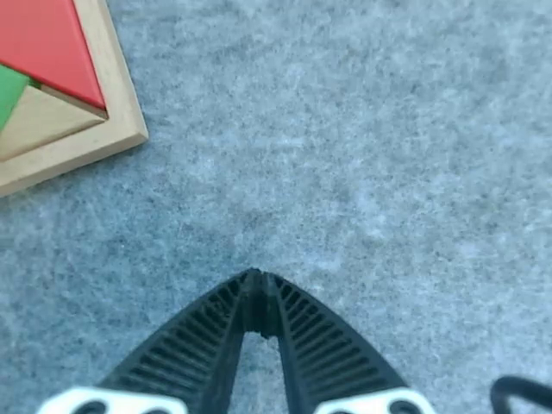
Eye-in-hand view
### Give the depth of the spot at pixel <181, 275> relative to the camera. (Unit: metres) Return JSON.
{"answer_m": 0.140}

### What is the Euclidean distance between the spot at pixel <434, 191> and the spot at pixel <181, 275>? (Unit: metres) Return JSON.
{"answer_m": 0.095}

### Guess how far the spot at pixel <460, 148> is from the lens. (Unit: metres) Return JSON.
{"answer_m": 0.140}

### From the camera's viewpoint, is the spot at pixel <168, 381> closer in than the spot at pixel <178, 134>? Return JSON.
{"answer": true}

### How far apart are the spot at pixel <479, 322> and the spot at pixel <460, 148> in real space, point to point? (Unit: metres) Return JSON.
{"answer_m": 0.060}

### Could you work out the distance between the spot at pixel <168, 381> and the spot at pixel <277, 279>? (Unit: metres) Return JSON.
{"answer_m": 0.047}

